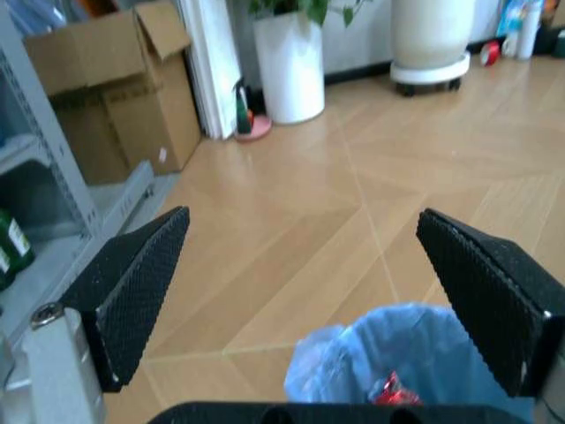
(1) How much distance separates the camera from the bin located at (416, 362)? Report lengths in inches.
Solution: 14.1 inches
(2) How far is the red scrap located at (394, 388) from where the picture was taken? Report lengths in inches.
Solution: 14.0 inches
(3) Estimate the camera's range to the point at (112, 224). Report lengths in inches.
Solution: 39.5 inches
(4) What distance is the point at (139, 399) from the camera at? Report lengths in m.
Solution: 0.627 metres
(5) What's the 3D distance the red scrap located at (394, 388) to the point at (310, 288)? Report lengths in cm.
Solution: 40.2 centimetres
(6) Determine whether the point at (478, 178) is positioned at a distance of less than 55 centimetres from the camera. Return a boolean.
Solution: false
